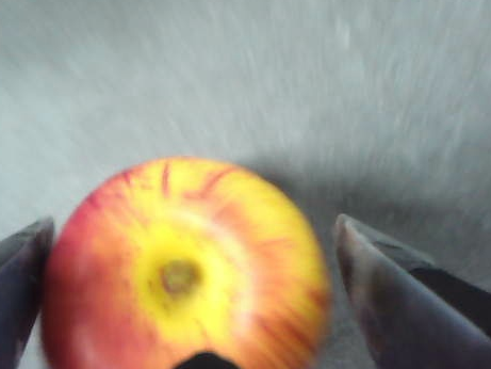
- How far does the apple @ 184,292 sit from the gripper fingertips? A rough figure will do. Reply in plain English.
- approx 42 mm
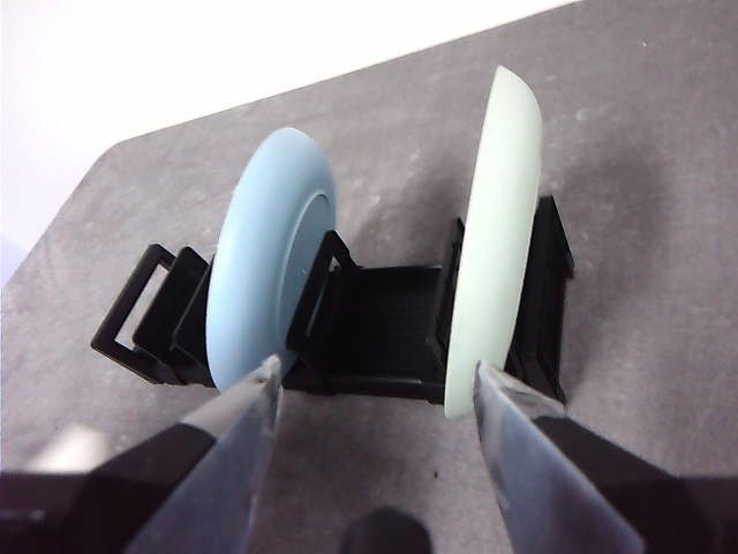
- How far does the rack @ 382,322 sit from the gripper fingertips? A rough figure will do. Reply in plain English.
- approx 302 mm
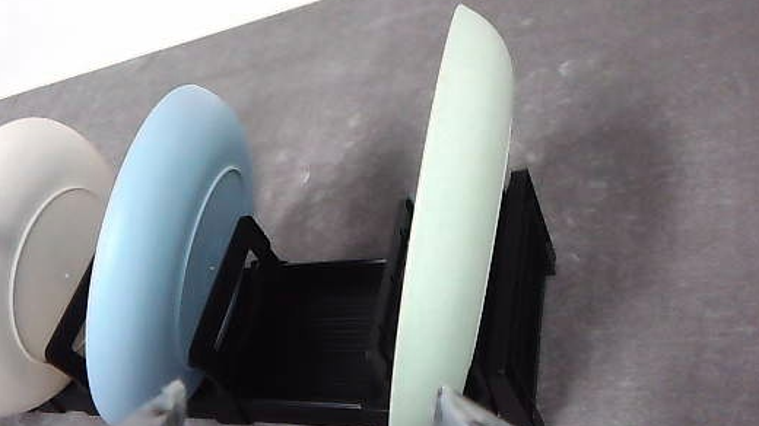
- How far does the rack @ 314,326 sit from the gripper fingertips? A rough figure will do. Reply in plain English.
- approx 302 mm
